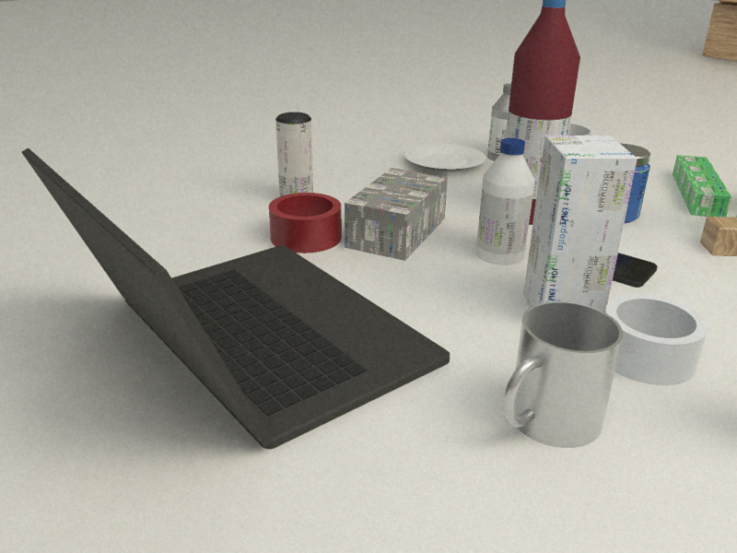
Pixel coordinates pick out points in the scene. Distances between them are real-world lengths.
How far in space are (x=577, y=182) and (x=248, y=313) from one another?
370 millimetres

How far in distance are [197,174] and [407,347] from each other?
633mm

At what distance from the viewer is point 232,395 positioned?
534 mm

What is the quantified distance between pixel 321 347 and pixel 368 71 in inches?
55.57

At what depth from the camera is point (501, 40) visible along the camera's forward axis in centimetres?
245.6

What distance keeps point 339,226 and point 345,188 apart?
0.210 meters

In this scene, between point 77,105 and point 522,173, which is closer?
point 522,173

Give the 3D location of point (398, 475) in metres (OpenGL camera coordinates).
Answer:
(0.024, -0.161, -0.563)

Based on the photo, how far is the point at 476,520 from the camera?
0.522 metres

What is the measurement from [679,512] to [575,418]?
0.102 m

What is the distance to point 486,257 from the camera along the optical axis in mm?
902

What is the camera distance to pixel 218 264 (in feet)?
2.833

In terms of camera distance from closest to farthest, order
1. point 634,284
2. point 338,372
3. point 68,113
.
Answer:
1. point 338,372
2. point 634,284
3. point 68,113

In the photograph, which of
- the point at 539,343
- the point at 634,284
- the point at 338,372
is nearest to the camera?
the point at 539,343

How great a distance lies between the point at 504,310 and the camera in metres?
0.797

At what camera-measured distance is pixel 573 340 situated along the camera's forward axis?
633mm

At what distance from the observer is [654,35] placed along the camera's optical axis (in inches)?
102.22

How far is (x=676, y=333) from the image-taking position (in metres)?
0.723

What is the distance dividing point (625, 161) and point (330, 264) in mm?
384

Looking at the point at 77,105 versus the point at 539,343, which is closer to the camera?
the point at 539,343

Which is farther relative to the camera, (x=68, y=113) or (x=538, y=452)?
(x=68, y=113)

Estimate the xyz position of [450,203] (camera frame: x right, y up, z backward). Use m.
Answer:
(0.129, 0.115, -1.085)

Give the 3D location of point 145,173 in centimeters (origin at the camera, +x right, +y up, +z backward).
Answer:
(-38.2, 17.6, -118.5)
